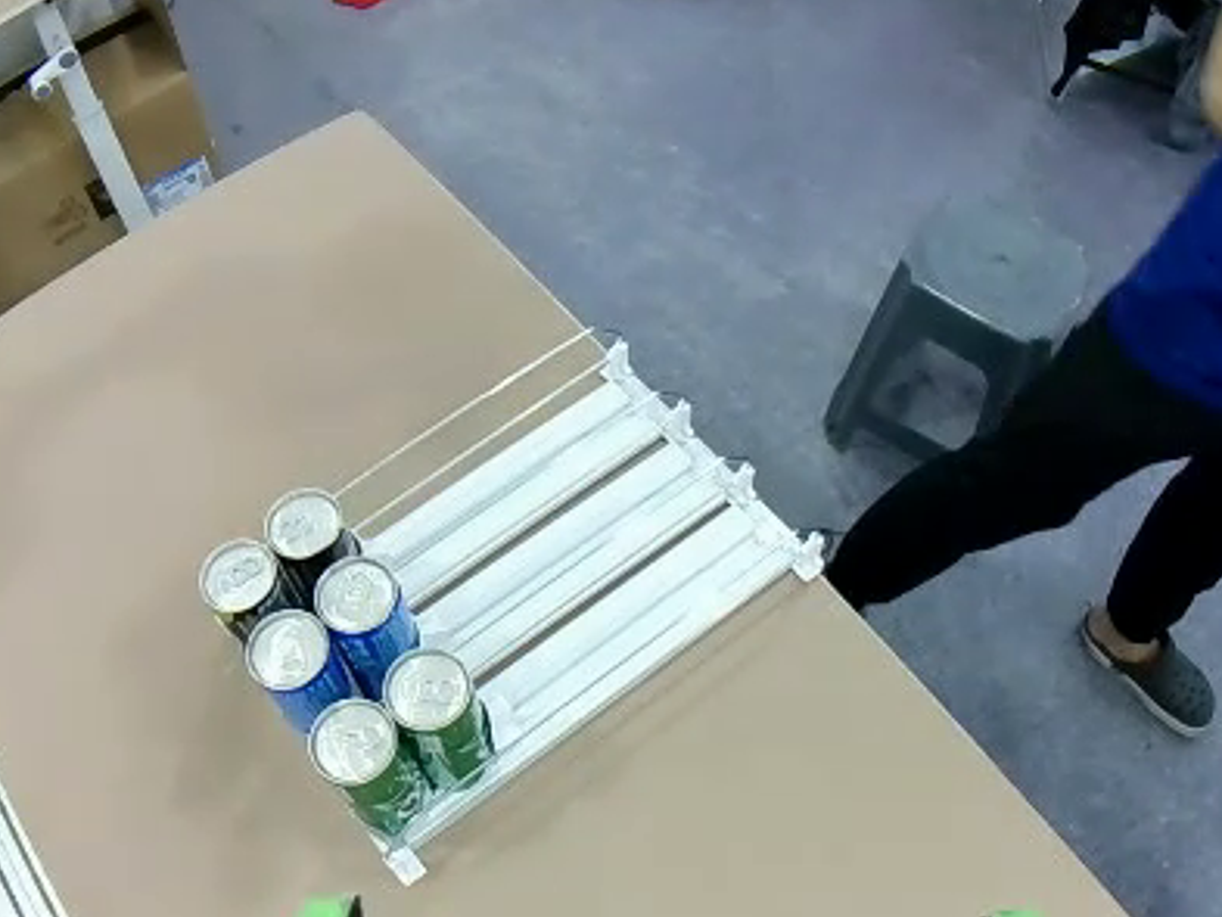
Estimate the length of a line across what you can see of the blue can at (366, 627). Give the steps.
Actual size ≈ 4.7 cm
Edges: (336, 645), (403, 606)
Size in the image = √((403 - 336)² + (645 - 606)²) = 78 px
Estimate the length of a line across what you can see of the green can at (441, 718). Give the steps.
Actual size ≈ 4.5 cm
Edges: (406, 736), (476, 701)
Size in the image = √((476 - 406)² + (736 - 701)²) = 78 px
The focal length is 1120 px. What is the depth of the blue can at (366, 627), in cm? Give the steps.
Distance from the camera = focal length · actual size / size in the image = 1120 · 4.7 / 78 = 67.5 cm
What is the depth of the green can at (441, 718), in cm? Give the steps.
Distance from the camera = focal length · actual size / size in the image = 1120 · 4.5 / 78 = 64.6 cm
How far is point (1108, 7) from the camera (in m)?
1.942
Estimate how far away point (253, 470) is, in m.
0.860
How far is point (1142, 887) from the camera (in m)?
1.642
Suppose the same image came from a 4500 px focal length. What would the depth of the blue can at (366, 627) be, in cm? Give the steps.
Distance from the camera = focal length · actual size / size in the image = 4500 · 4.7 / 78 = 271.2 cm
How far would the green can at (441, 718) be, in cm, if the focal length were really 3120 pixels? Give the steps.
Distance from the camera = focal length · actual size / size in the image = 3120 · 4.5 / 78 = 180.0 cm
